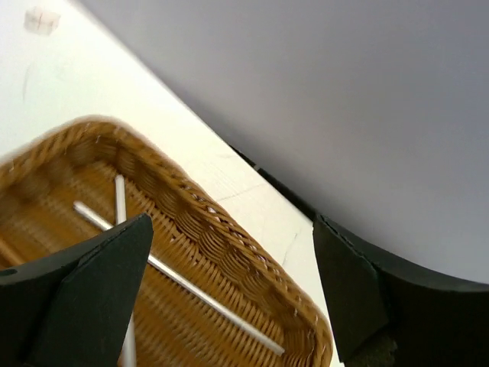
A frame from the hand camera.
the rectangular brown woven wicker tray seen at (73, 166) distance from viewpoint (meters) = 0.251
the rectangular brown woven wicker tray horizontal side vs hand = left
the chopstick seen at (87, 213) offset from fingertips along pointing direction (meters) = 0.066
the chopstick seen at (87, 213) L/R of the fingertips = left
